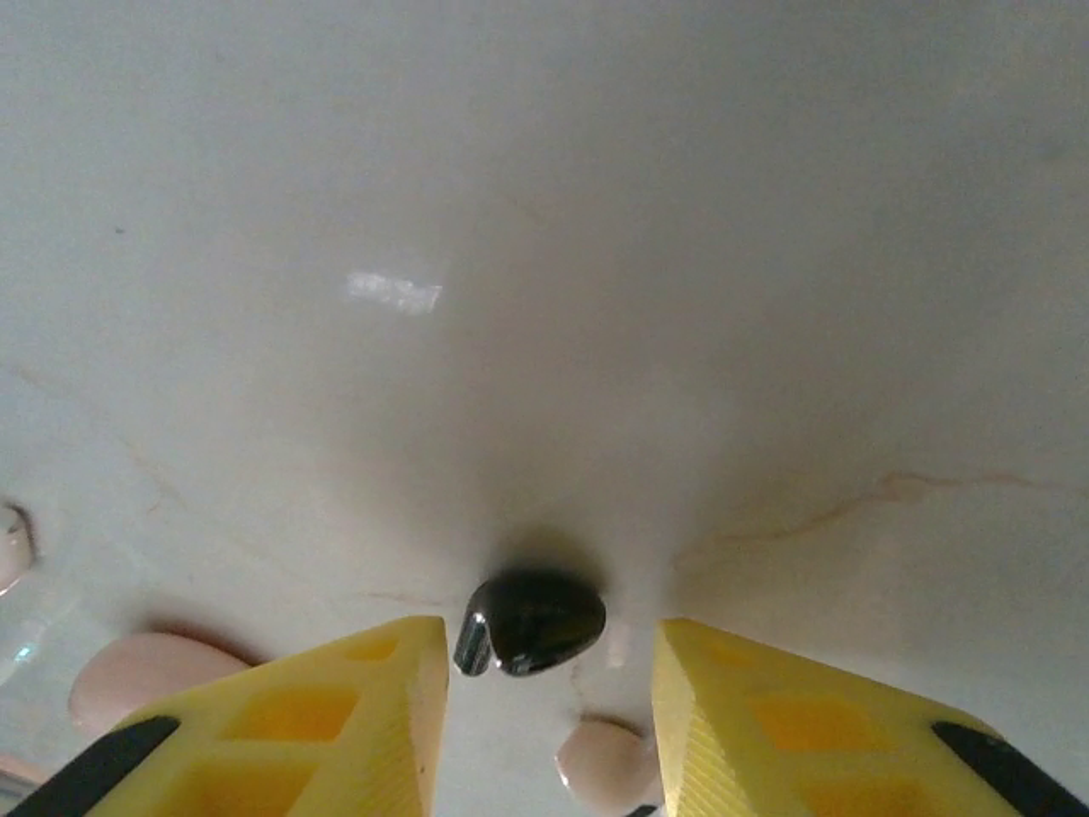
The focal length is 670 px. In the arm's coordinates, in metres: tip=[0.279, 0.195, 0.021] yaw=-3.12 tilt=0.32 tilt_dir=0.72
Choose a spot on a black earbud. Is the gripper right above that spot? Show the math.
Black earbud: at (530, 622)
Spot straight below the gripper: (550, 647)
Error right in the image ≈ -0.003 m
Error up in the image ≈ 0.006 m
Image right, in the arm's axes = (cos(yaw), sin(yaw)) = (cos(-3.12), sin(-3.12)) = (-1.000, -0.022)
Image up, in the arm's axes = (-sin(yaw), cos(yaw)) = (0.022, -1.000)
Move = error right · image right + error up · image up = -0.003 · (-1.000, -0.022) + 0.006 · (0.022, -1.000) = (0.003, -0.006) m
Goal = tip + move = (0.279, 0.195) + (0.003, -0.006) = (0.282, 0.189) m
Length of the move = √(0.003² + (-0.006)²) = 0.007 m
Lined up (within 0.02 m)? 0.007 < 0.02, so yes
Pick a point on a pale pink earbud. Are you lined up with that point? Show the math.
Pale pink earbud: at (611, 763)
Spot straight below the gripper: (550, 647)
Error right in the image ≈ 0.010 m
Error up in the image ≈ -0.032 m
Image right, in the arm's axes = (cos(yaw), sin(yaw)) = (cos(-3.12), sin(-3.12)) = (-1.000, -0.022)
Image up, in the arm's axes = (-sin(yaw), cos(yaw)) = (0.022, -1.000)
Move = error right · image right + error up · image up = 0.010 · (-1.000, -0.022) + (-0.032) · (0.022, -1.000) = (-0.011, 0.032) m
Goal = tip + move = (0.279, 0.195) + (-0.011, 0.032) = (0.268, 0.227) m
Length of the move = √((-0.011)² + 0.032²) = 0.034 m
Lined up (within 0.02 m)? 0.034 ≥ 0.02, so no
